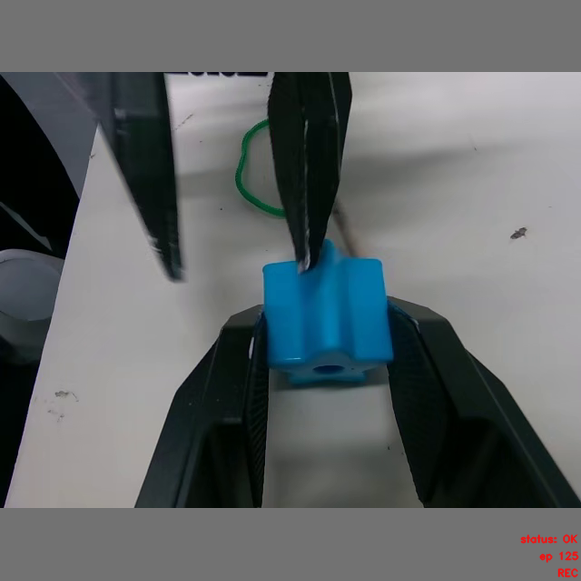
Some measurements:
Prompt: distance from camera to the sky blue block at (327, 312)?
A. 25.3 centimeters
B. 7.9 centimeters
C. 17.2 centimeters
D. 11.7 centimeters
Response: B

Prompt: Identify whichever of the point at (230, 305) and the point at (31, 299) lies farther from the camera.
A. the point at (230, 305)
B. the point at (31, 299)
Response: B

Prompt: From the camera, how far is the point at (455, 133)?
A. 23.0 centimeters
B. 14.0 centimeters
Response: B

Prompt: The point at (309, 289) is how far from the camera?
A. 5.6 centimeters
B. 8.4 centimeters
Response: B

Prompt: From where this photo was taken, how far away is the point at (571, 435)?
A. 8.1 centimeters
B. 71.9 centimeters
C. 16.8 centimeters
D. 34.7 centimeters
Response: A

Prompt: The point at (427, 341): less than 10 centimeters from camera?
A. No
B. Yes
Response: B

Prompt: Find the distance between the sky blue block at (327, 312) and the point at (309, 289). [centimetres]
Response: 0.8 centimeters

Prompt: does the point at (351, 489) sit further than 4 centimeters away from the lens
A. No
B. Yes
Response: B

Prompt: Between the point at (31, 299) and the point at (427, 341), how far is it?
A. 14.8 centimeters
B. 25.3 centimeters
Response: B

